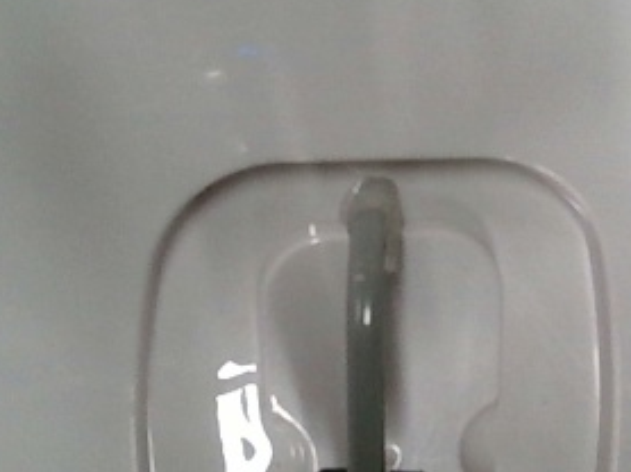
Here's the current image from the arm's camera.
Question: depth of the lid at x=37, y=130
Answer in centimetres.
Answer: 19.5 cm

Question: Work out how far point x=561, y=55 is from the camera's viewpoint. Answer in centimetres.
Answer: 19.0 cm

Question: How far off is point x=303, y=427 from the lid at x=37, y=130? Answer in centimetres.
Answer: 8.7 cm

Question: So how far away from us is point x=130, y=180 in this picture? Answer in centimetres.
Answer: 19.8 cm

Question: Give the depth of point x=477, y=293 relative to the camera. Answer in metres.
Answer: 0.203 m

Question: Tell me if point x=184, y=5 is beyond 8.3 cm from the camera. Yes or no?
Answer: yes

